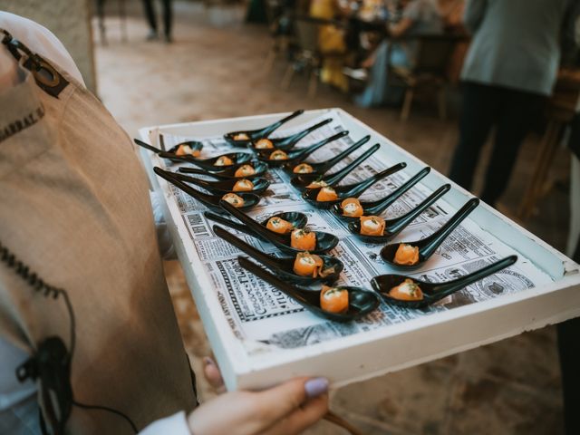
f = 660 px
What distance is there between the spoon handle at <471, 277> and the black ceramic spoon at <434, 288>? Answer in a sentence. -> I'd say 33 millimeters.
